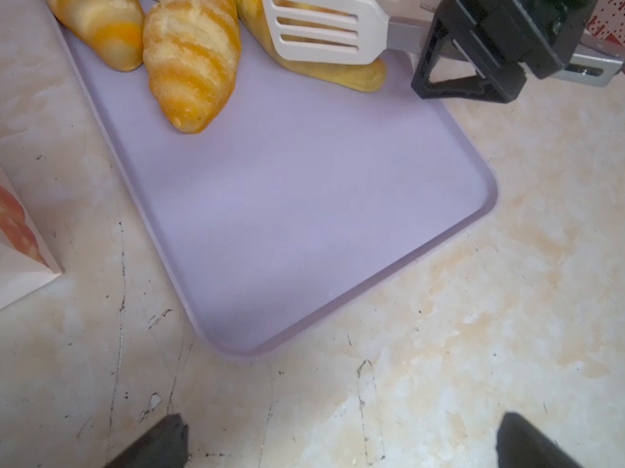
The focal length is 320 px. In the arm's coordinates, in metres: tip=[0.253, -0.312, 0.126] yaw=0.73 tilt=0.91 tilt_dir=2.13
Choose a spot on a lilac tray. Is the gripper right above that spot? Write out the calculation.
Lilac tray: at (326, 180)
Where the gripper would land: (298, 421)
Error right in the image ≈ 0.012 m
Error up in the image ≈ 0.162 m
Image right, in the arm's axes = (cos(yaw), sin(yaw)) = (cos(0.73), sin(0.73)) = (0.745, 0.667)
Image up, in the arm's axes = (-sin(yaw), cos(yaw)) = (-0.667, 0.745)
Move = error right × image right + error up × image up = 0.012 × (0.745, 0.667) + 0.162 × (-0.667, 0.745) = (-0.099, 0.129) m
New position = tip + move = (0.253, -0.312) + (-0.099, 0.129) = (0.154, -0.183) m
Length of the move = √((-0.099)² + 0.129²) = 0.163 m
Lined up (within 0.02 m)? 0.163 ≥ 0.02, so no
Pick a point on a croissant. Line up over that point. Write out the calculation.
Croissant: at (190, 24)
Where the gripper would land: (298, 421)
Error right in the image ≈ -0.094 m
Error up in the image ≈ 0.236 m
Image right, in the arm's axes = (cos(yaw), sin(yaw)) = (cos(0.73), sin(0.73)) = (0.745, 0.667)
Image up, in the arm's axes = (-sin(yaw), cos(yaw)) = (-0.667, 0.745)
Move = error right × image right + error up × image up = -0.094 × (0.745, 0.667) + 0.236 × (-0.667, 0.745) = (-0.227, 0.113) m
New position = tip + move = (0.253, -0.312) + (-0.227, 0.113) = (0.026, -0.199) m
Length of the move = √((-0.227)² + 0.113²) = 0.254 m
Already lined up (within 0.02 m)? 0.254 ≥ 0.02, so no
